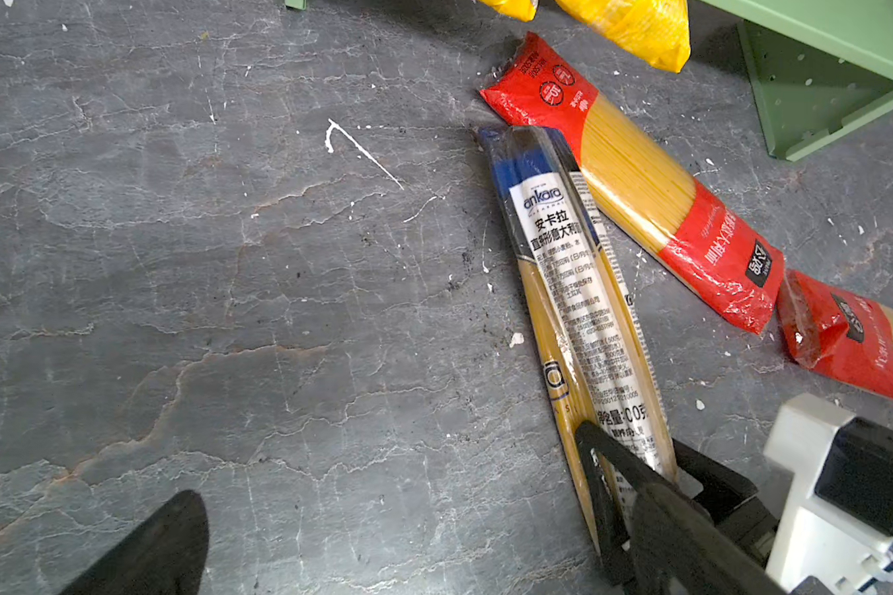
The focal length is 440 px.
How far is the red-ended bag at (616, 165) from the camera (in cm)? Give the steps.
Actual size ~ 27.9 cm
Endpoints: (509, 69), (773, 305)
Size in the image = sqrt((773 - 509)**2 + (305 - 69)**2) = 354 px
Depth = focal length * actual size / size in the image = 440 * 27.9 / 354 = 34.7 cm
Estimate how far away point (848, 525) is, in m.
0.181
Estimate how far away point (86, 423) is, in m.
0.221
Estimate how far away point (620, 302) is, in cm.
27.9
